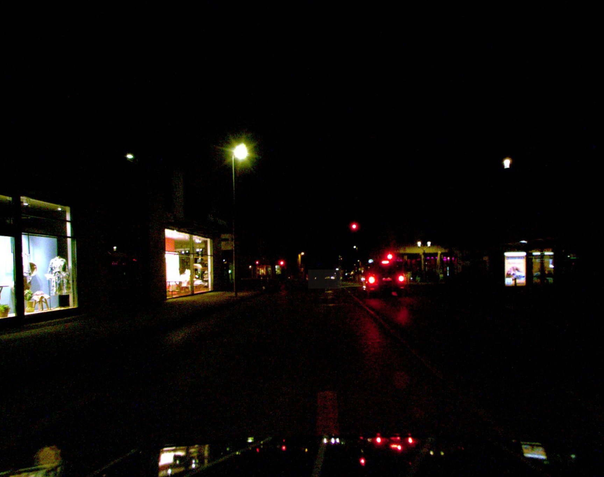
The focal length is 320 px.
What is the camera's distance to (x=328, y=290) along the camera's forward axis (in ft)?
78.6

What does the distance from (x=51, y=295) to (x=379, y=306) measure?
11.5 meters

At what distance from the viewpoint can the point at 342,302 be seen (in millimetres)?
15601

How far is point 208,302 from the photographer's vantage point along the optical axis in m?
15.9

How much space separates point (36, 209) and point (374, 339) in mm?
11373

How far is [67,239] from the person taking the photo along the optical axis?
10994mm

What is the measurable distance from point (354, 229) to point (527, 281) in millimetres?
19003

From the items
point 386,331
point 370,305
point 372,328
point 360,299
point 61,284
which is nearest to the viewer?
point 386,331

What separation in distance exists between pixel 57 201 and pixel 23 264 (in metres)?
2.05

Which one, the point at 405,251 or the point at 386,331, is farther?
the point at 405,251

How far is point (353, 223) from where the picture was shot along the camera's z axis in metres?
33.9

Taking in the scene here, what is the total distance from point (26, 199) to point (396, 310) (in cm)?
1194

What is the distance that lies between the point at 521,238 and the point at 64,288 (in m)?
40.3

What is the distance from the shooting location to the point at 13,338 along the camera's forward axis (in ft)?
26.1

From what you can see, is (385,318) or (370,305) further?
(370,305)

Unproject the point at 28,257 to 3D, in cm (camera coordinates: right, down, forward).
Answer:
(-804, 64, 1034)

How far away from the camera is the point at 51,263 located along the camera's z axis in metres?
11.0

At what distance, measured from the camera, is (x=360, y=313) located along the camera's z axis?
1133cm

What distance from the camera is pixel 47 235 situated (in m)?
12.1

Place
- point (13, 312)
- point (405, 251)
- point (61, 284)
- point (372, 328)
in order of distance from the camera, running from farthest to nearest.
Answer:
point (405, 251)
point (61, 284)
point (13, 312)
point (372, 328)

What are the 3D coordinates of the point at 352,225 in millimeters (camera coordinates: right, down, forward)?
(5834, -1312, 33871)

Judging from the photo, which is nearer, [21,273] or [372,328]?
[372,328]

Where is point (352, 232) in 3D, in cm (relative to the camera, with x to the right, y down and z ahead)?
(591, -68, 3400)
